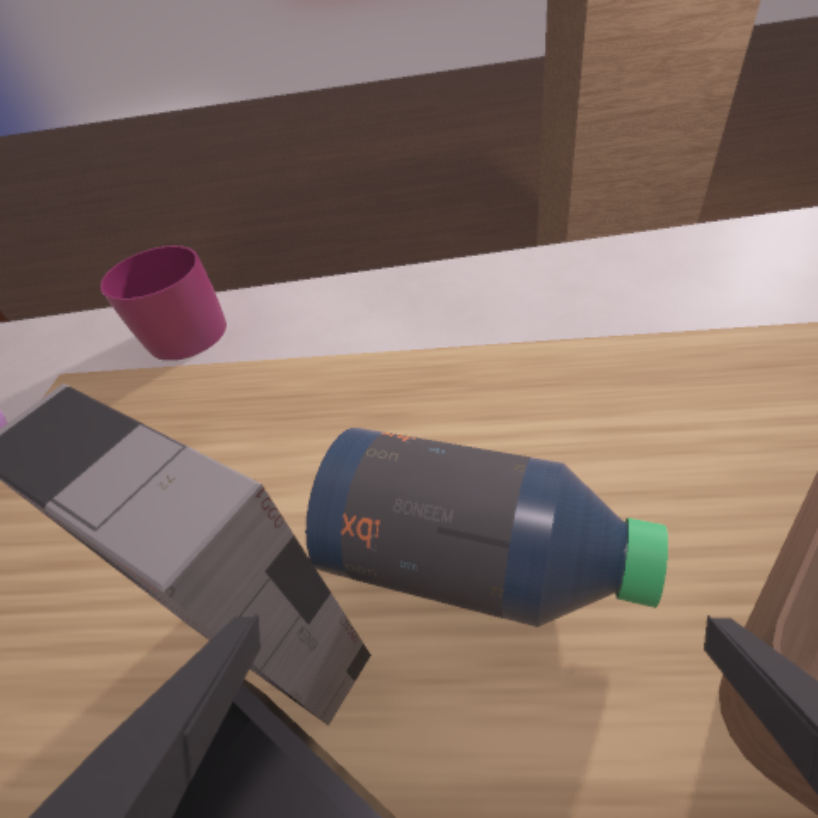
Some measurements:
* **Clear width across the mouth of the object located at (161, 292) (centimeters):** 5.8 cm
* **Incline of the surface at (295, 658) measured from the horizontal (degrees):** 90 degrees
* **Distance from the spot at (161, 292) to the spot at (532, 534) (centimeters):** 27.1 cm
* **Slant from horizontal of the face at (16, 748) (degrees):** 0 degrees
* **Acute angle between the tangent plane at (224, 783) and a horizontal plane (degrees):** 0 degrees
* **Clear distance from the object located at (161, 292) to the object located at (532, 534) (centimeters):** 17.6 cm
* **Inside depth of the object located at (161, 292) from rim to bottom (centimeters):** 4.9 cm
